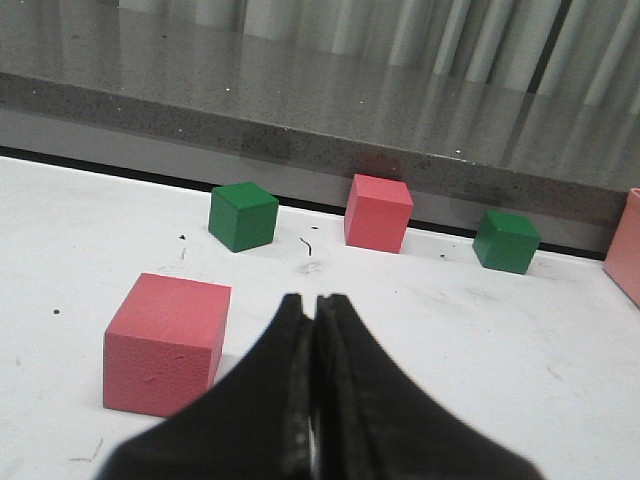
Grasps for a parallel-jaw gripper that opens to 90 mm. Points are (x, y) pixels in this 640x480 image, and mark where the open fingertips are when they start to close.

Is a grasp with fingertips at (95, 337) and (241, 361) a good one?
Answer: Yes

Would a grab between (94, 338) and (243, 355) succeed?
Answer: Yes

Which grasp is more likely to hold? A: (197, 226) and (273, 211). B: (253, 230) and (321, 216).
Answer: A

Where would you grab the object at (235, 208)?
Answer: [[202, 229], [281, 218]]

